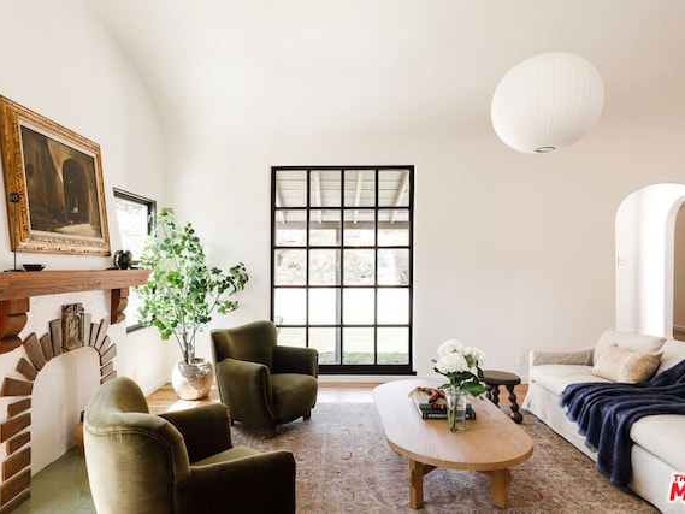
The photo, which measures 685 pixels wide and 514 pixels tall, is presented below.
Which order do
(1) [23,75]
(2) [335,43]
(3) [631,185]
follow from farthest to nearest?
(3) [631,185] > (2) [335,43] > (1) [23,75]

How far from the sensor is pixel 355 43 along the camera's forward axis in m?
3.64

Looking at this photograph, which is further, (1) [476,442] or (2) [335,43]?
(2) [335,43]

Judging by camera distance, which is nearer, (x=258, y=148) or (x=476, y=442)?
(x=476, y=442)

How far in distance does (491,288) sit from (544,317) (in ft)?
2.24

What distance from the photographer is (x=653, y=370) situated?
10.1ft

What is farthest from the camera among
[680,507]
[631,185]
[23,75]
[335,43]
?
[631,185]

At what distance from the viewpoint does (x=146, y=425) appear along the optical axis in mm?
1459

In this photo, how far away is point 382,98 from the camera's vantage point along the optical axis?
168 inches

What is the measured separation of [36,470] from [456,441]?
8.70 feet

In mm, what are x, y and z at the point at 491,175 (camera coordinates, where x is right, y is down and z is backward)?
(1705, -936, -4668)

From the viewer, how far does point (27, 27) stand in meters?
2.52

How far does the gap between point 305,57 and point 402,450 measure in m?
3.38

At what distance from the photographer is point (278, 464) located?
5.69ft

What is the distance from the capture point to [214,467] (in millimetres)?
1630

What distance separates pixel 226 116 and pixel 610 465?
4.51 metres

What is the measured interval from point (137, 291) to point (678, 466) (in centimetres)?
426

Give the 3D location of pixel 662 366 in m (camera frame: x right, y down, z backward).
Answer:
(2.41, 0.82, -3.09)

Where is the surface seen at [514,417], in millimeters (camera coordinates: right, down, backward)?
(1461, 1358, -3470)

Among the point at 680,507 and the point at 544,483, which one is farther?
the point at 544,483

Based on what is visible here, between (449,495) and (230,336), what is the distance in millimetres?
2050

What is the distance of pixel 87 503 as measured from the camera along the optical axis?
2359 mm

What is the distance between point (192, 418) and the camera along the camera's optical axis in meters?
2.10
